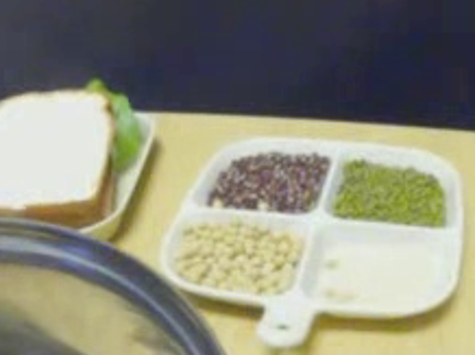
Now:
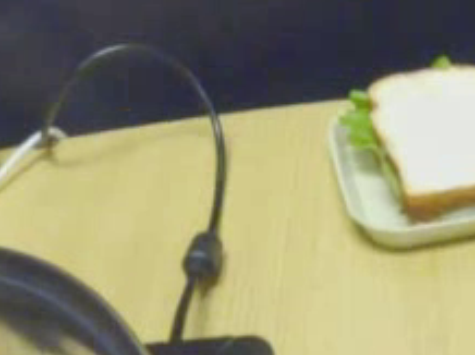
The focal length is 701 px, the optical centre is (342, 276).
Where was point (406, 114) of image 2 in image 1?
[2, 132]
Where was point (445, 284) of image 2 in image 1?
out of view
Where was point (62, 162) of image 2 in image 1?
out of view
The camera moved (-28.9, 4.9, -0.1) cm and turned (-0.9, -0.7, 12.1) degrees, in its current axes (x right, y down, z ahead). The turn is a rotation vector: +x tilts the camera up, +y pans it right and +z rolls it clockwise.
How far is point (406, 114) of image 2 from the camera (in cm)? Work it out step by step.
In image 1: (2, 132)
Lens distortion: too large to triangulate
Depth: about 43.7 cm
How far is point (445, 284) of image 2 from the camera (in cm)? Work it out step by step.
In image 1: out of view, so can't triangulate
Depth: about 37.3 cm
